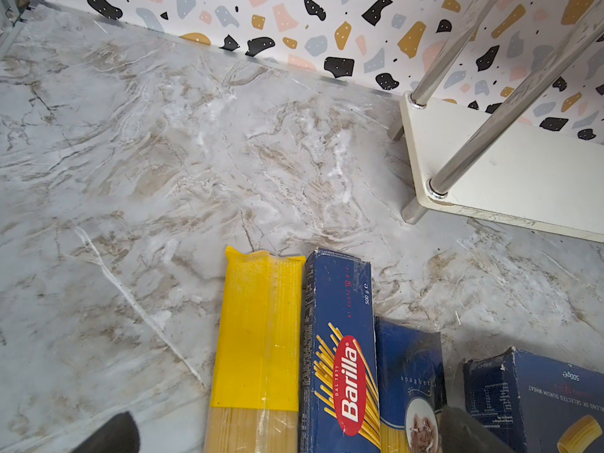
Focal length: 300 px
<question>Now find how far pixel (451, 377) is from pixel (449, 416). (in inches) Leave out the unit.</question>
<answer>12.3</answer>
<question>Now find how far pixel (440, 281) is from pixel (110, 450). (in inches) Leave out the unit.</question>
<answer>16.3</answer>
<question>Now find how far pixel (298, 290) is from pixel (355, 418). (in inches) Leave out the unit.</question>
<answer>5.0</answer>
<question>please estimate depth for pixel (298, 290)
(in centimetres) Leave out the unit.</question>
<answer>32.6</answer>
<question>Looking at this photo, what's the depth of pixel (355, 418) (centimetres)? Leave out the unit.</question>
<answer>26.2</answer>
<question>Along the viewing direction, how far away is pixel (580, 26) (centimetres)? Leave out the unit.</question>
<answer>26.1</answer>
